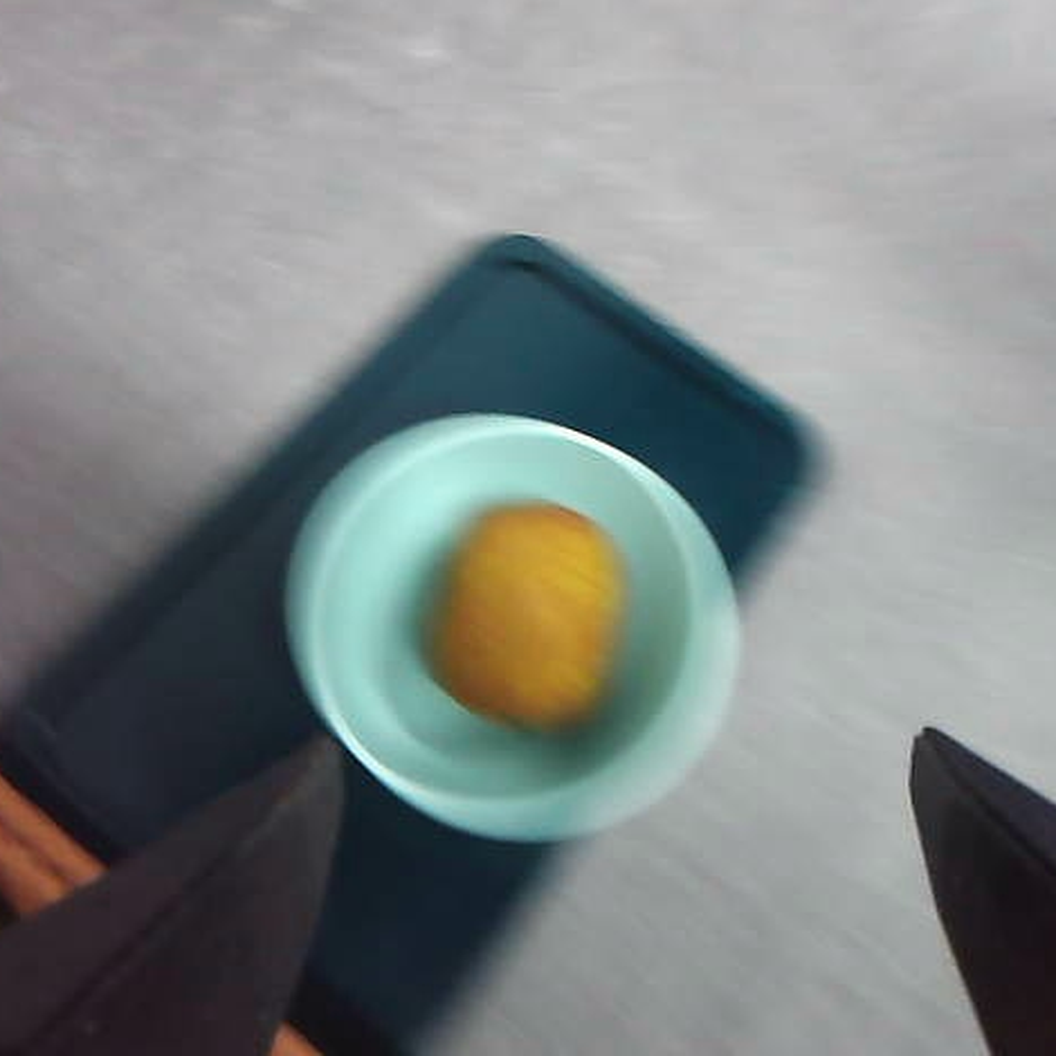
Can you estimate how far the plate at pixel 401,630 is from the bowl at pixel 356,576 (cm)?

approx 2.9 cm

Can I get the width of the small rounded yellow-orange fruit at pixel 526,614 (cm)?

It measures about 6.0 cm.

